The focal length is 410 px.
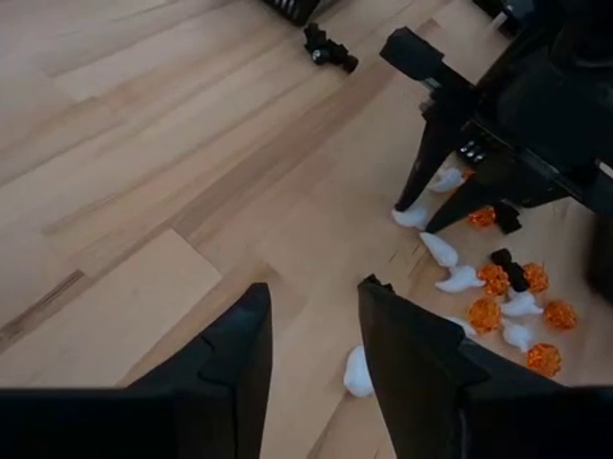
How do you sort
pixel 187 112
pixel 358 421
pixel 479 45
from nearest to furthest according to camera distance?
pixel 358 421 < pixel 187 112 < pixel 479 45

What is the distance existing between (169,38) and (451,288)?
0.891 ft

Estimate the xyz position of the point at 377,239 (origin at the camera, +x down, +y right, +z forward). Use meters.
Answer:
(0.007, 0.049, 0.290)

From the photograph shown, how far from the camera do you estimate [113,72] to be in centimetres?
26.6

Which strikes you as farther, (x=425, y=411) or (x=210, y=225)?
(x=210, y=225)

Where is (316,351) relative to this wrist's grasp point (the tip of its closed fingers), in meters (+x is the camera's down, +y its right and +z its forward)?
(0.048, 0.001, 0.122)

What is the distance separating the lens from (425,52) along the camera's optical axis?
0.244 m

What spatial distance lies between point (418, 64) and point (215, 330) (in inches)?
8.75

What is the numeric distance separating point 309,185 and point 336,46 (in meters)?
0.153

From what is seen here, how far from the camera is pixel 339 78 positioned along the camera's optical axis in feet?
1.180

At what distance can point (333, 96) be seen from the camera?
1.132 ft

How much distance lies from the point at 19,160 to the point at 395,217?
0.239 m

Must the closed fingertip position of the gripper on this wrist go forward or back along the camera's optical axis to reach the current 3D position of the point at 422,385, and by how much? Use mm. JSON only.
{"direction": "back", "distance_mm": 38}

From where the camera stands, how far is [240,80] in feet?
1.016

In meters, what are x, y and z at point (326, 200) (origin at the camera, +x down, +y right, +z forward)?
(-0.020, 0.013, 0.287)

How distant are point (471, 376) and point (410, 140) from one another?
31.8 centimetres

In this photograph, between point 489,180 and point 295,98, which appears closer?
point 489,180

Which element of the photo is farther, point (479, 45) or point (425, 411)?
point (479, 45)

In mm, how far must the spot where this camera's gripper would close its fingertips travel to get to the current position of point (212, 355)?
48

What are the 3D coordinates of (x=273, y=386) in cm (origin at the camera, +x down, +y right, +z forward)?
(8.2, -1.7, 21.3)

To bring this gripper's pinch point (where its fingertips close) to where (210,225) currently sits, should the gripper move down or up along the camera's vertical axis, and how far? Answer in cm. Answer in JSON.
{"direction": "up", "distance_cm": 2.3}

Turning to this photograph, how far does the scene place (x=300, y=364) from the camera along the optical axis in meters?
0.224

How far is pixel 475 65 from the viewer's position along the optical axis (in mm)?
474

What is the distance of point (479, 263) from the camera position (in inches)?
12.59

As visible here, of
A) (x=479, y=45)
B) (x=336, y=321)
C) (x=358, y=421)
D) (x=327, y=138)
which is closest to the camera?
(x=358, y=421)

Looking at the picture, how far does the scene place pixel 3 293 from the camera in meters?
0.181

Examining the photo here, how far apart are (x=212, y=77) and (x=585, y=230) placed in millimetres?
365
